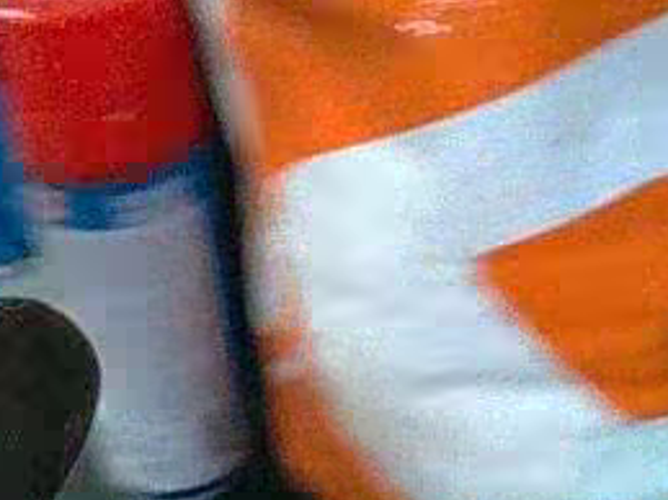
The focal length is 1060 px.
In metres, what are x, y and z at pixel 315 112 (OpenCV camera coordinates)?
(-0.004, -0.034, 0.265)

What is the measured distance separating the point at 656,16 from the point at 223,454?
0.832ft

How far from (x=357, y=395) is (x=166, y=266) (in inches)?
3.74

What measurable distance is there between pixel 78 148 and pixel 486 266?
143 millimetres

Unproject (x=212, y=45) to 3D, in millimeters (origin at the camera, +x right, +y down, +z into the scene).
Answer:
(-35, -59, 305)

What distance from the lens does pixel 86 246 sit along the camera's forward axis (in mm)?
348

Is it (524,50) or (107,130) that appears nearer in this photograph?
(524,50)

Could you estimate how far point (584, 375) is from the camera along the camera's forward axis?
9.80 inches

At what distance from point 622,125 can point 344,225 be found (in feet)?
0.26

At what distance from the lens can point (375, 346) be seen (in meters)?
0.28

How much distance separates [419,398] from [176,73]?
0.12 m

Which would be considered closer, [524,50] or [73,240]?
[524,50]

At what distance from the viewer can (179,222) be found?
0.35 meters

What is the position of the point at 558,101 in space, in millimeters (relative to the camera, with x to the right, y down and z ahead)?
(46, -30, 220)

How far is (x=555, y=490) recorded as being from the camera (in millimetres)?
266

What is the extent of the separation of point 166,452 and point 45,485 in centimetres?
31.7

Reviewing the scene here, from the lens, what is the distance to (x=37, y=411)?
0.292 ft

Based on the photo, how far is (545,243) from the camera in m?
0.24

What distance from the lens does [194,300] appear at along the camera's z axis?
0.37 meters

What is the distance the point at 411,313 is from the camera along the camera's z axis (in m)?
0.27

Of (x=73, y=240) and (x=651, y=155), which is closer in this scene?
(x=651, y=155)
